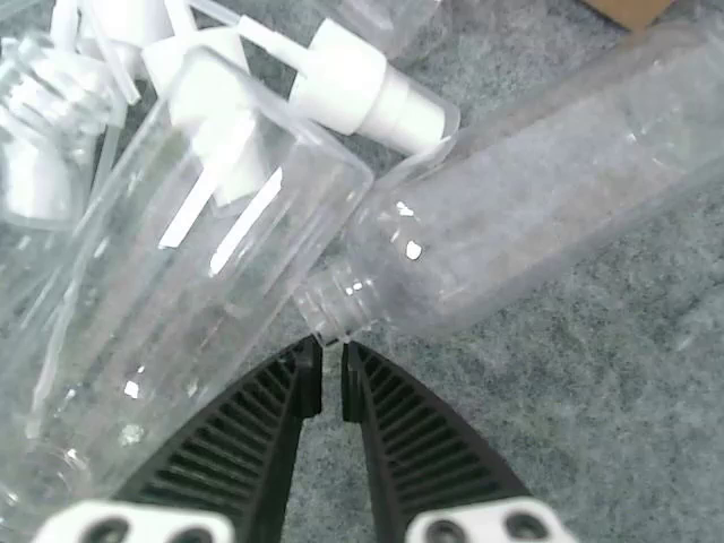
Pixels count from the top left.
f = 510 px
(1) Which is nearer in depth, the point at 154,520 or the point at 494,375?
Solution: the point at 154,520
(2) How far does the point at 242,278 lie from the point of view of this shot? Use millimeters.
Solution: about 141 mm
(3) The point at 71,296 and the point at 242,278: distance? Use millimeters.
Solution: about 45 mm
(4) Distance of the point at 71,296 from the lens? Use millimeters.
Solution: about 137 mm
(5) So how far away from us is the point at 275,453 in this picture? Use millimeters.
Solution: about 97 mm
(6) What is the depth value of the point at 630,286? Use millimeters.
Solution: about 156 mm
